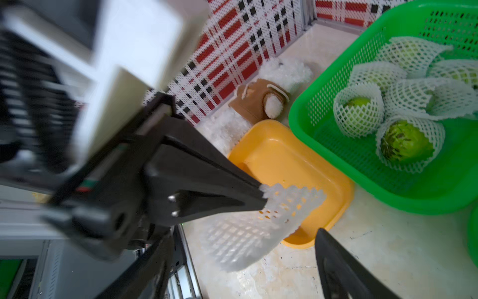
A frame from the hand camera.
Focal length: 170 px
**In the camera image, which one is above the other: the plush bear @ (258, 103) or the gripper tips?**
In the camera image, the plush bear @ (258, 103) is above the gripper tips.

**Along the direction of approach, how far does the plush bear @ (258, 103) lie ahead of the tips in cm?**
Still 34.5cm.

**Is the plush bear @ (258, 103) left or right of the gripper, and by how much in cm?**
Should be 4.0cm to the right.

